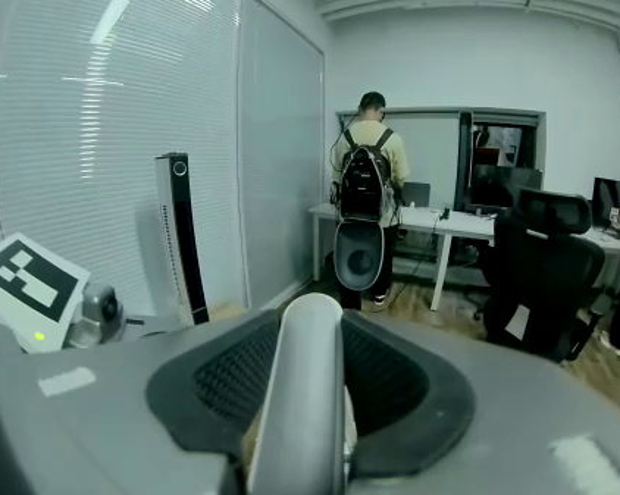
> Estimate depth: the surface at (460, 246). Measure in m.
2.40 meters
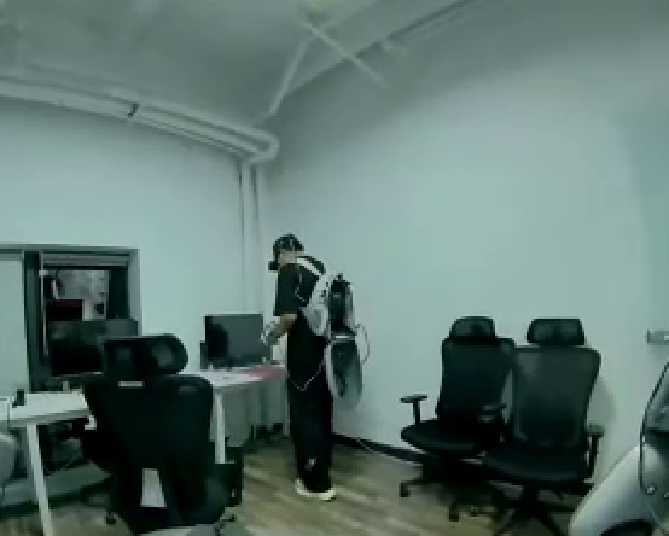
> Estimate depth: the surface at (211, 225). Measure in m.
3.24 meters
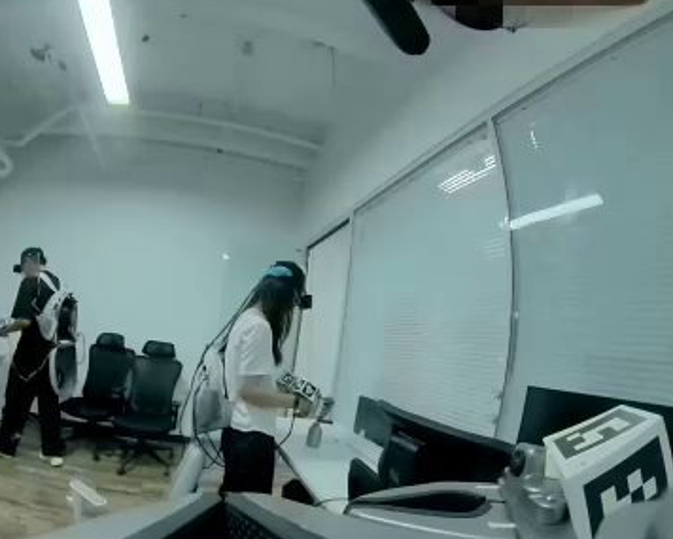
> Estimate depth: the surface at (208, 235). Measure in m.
3.02 meters
